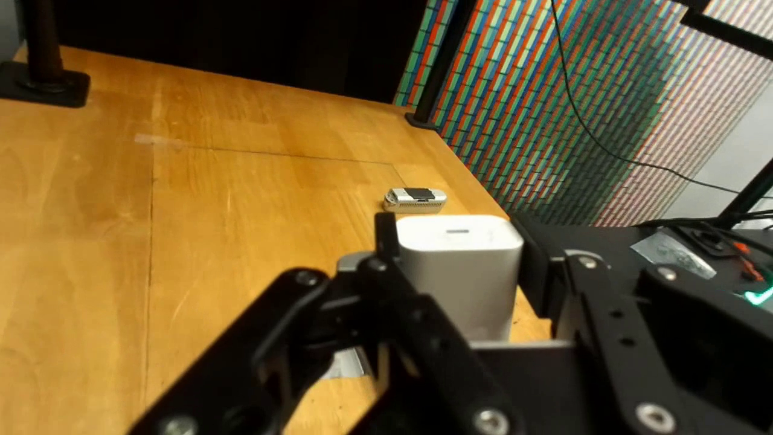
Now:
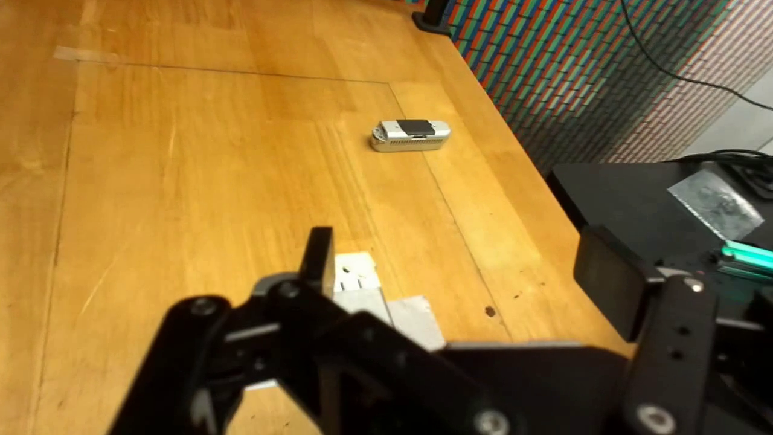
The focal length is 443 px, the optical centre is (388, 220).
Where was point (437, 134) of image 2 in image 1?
[436, 199]
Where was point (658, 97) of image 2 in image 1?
[616, 186]
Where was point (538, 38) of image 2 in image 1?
[507, 136]
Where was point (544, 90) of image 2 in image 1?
[516, 180]
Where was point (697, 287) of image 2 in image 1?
on the gripper
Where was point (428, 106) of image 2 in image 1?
[425, 181]
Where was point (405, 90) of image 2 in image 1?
[406, 169]
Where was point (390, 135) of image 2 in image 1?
[399, 198]
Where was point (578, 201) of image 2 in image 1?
hidden
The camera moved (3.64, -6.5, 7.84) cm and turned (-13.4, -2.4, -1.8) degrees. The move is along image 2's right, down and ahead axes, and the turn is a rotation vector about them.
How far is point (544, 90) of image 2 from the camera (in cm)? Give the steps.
Same point in image 1: (516, 180)
Lens distortion: small
With the camera's turn undone = (516, 180) rotated by (13.4, 2.4, 1.8) degrees = (546, 75)
Parallax in y = 75 − 90 = -15 px
Pixels from centre = 75 − 220 = -145 px
Depth = (focal length × move down − pixels from centre × move ahead) / parallax = (443 × (-6.5) − (-145) × 7.84) / (-15) = (-2879.5 − (-1136.8)) / (-15) = -1742.7 / (-15) = 116.2 cm
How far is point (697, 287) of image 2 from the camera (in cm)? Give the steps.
Same point in image 1: it moves with the camera, so can't triangulate
Depth ≈ 11.4 cm
